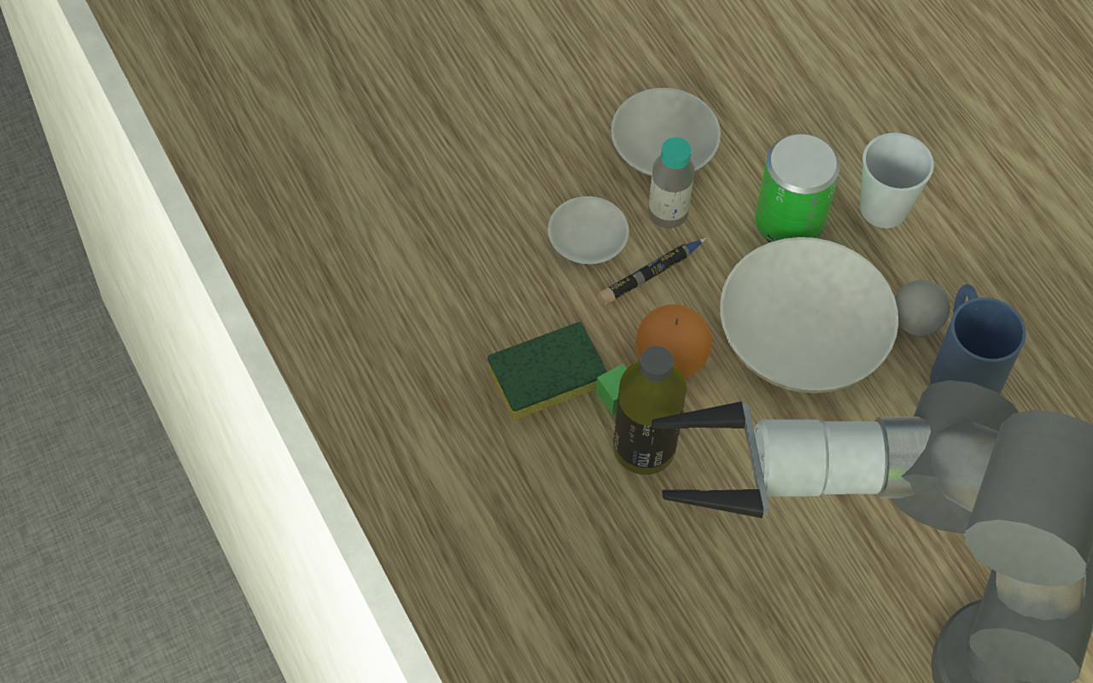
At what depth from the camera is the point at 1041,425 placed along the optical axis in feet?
4.794

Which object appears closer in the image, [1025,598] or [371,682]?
[371,682]

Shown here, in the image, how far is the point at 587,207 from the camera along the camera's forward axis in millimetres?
2001

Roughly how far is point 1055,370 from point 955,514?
31.1 centimetres

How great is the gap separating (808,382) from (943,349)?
13.6 cm

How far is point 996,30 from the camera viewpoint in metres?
2.143

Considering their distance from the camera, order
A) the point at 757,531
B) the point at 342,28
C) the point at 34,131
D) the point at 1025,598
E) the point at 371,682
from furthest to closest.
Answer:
the point at 34,131
the point at 342,28
the point at 757,531
the point at 1025,598
the point at 371,682

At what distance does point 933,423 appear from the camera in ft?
5.506

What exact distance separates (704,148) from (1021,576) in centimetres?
70.7

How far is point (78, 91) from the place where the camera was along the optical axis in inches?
65.26

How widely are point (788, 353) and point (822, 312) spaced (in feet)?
0.205

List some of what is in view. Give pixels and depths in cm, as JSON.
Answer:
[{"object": "sponge", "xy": [546, 370], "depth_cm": 188.5}, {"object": "bowl", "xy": [663, 122], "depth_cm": 206.4}]

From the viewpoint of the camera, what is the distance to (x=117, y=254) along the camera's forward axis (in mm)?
2034

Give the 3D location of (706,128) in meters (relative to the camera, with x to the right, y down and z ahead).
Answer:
(0.172, -0.228, 2.044)

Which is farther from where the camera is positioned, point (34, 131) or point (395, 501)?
point (34, 131)

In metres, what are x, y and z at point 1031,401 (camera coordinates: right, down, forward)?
(0.484, 0.060, 1.905)

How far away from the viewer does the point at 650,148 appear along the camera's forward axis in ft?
6.716

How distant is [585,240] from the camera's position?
1.986 m
